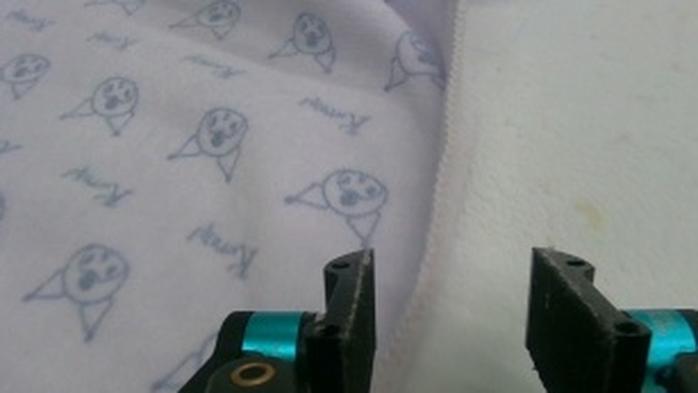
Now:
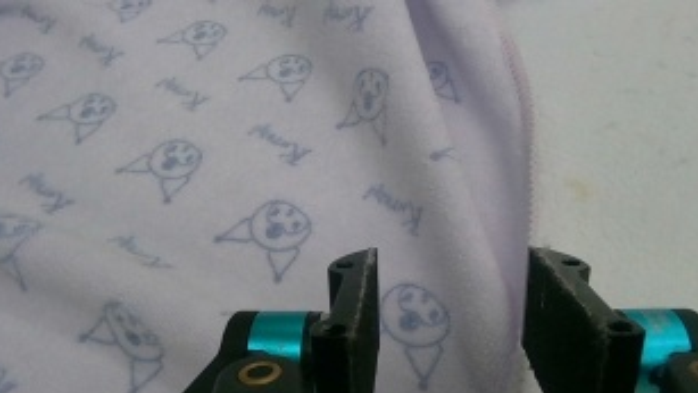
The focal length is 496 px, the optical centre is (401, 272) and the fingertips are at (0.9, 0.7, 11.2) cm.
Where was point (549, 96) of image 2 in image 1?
[553, 106]
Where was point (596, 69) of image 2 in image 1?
[605, 74]
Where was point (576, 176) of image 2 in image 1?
[587, 197]
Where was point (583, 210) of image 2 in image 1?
[596, 238]
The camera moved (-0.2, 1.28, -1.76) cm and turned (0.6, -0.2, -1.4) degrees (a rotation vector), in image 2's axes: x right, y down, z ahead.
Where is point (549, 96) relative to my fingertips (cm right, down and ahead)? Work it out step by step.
In image 1: (553, 106)
Lens distortion: small
With the camera's turn undone = (553, 106) rotated by (-0.6, 0.2, 1.4) degrees = (558, 115)
Parallax in y = 115 − 96 = 19 px
Pixels from centre = 115 − 272 = -157 px
Depth = (focal length × move down − pixels from centre × move ahead) ÷ parallax = (496 × 1.28 − (-157) × (-1.76)) ÷ 19 = (634.88 − 276.32) ÷ 19 = 358.56 ÷ 19 = 18.9 cm
Right of the camera = (x − centre x) × depth ÷ focal length = (549 − 401) × 18.9 ÷ 496 = 5.6 cm
Down from the camera = (y − centre y) × depth ÷ focal length = (96 − 272) × 18.9 ÷ 496 = -6.7 cm
From the fingertips = (right, down, depth) − fingertips = (5.6, -6.7, 18.9) − (0.9, 0.7, 11.2) = (4.7, -7.4, 7.7) cm
Between the fingers? no
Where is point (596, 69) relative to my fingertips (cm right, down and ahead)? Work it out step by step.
In image 1: (605, 74)
Lens distortion: small
With the camera's turn undone = (605, 74) rotated by (-0.6, 0.2, 1.4) degrees = (611, 85)
Parallax in y = 85 − 69 = 16 px
Pixels from centre = 85 − 272 = -187 px
Depth = (focal length × move down − pixels from centre × move ahead) ÷ parallax = (496 × 1.28 − (-187) × (-1.76)) ÷ 16 = (634.88 − 329.12) ÷ 16 = 305.76 ÷ 16 = 19.1 cm
Right of the camera = (x − centre x) × depth ÷ focal length = (596 − 401) × 19.1 ÷ 496 = 7.5 cm
Down from the camera = (y − centre y) × depth ÷ focal length = (69 − 272) × 19.1 ÷ 496 = -7.8 cm
From the fingertips = (right, down, depth) − fingertips = (7.5, -7.8, 19.1) − (0.9, 0.7, 11.2) = (6.6, -8.5, 7.9) cm
Between the fingers? no
